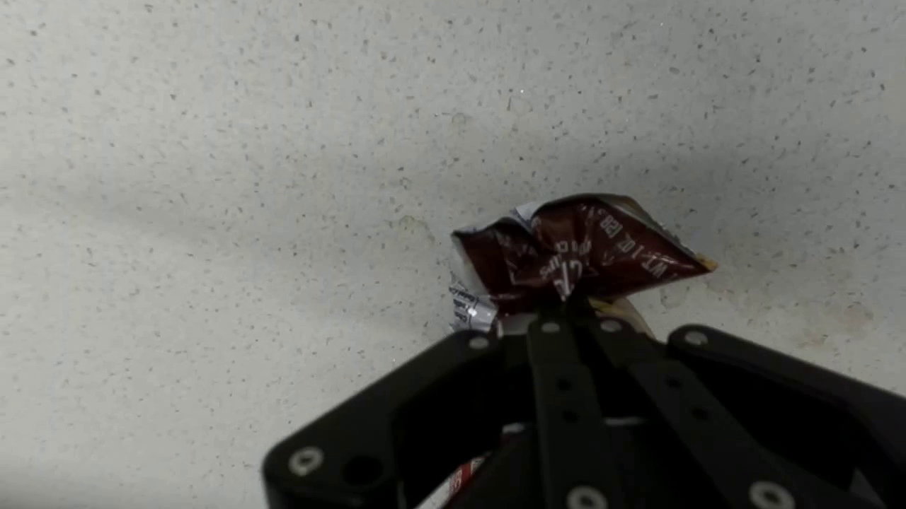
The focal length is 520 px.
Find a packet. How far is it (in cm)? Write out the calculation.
Pixel: (584, 247)
Edge pixels: (573, 195), (592, 296)
Apparent size = √((592 - 573)² + (296 - 195)²) = 103 px
Physical size ≈ 3.0 cm
Depth = focal length × physical size / apparent size = 520 × 3.0 / 103 = 15.1 cm
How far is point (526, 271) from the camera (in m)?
0.15
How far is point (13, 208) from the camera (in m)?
0.27
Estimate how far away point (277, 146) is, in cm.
24.8
